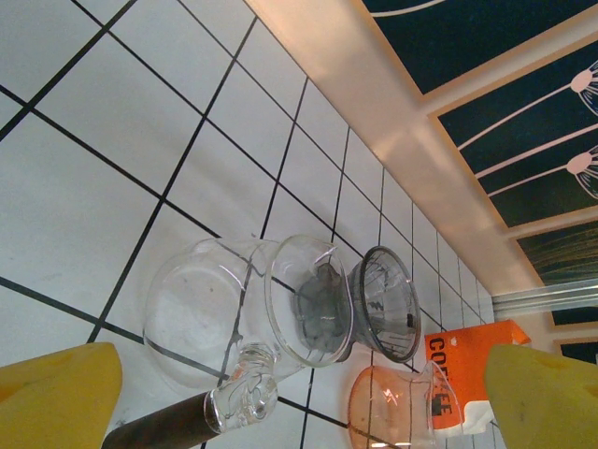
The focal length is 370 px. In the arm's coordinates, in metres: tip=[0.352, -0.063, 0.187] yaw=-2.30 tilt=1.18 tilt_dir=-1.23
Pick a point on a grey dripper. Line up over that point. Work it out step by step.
Grey dripper: pixel (383, 301)
Spot straight below the gripper: (52, 389)
Error right in the picture ≈ 0.262 m
Error up in the picture ≈ 0.094 m
Picture right, in the arm's axes = (cos(yaw), sin(yaw)) = (cos(-2.30), sin(-2.30)) = (-0.666, -0.746)
Picture up, in the arm's axes = (-sin(yaw), cos(yaw)) = (0.746, -0.666)
Move = error right * picture right + error up * picture up = 0.262 * (-0.666, -0.746) + 0.094 * (0.746, -0.666) = (-0.104, -0.258) m
Target = tip + move = (0.352, -0.063) + (-0.104, -0.258) = (0.248, -0.321) m
Length of the move = sqrt((-0.104)^2 + (-0.258)^2) = 0.278 m
Lined up before moving (within 0.02 m)? 0.278 >= 0.02, so no
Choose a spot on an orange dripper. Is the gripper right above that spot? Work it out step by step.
Orange dripper: pixel (392, 412)
Spot straight below the gripper: (52, 389)
Error right in the picture ≈ 0.352 m
Error up in the picture ≈ -0.007 m
Picture right, in the arm's axes = (cos(yaw), sin(yaw)) = (cos(-2.30), sin(-2.30)) = (-0.666, -0.746)
Picture up, in the arm's axes = (-sin(yaw), cos(yaw)) = (0.746, -0.666)
Move = error right * picture right + error up * picture up = 0.352 * (-0.666, -0.746) + (-0.007) * (0.746, -0.666) = (-0.240, -0.258) m
Target = tip + move = (0.352, -0.063) + (-0.240, -0.258) = (0.112, -0.321) m
Length of the move = sqrt((-0.240)^2 + (-0.258)^2) = 0.352 m
Lined up (within 0.02 m)? 0.352 >= 0.02, so no
